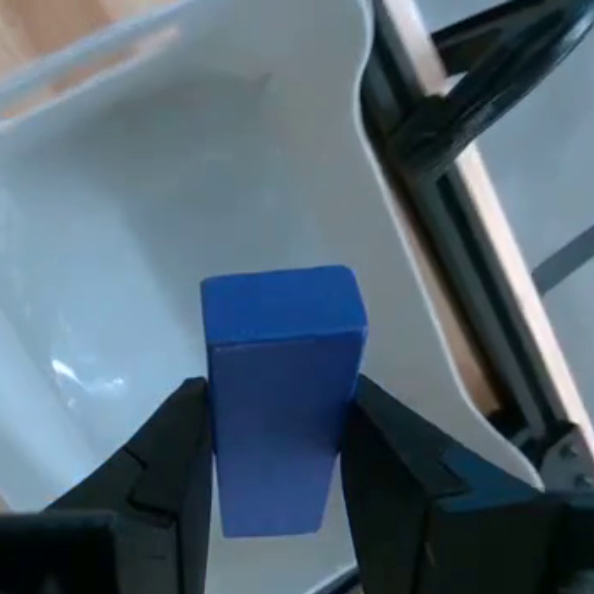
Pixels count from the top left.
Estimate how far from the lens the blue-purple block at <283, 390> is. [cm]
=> 8.8 centimeters or so.
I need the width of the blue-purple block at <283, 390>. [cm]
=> Just about 2.3 centimeters.
